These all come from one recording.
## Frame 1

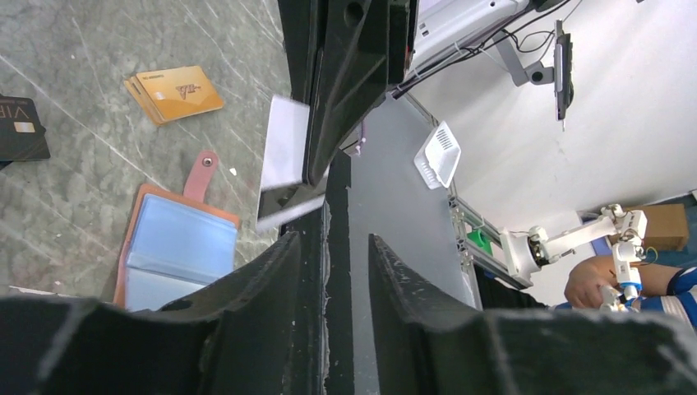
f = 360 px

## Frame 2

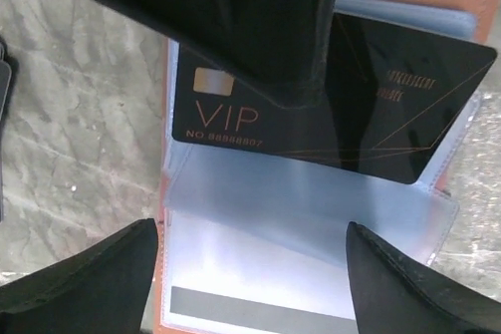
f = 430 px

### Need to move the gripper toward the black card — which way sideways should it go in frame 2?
right

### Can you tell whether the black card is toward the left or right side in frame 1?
left

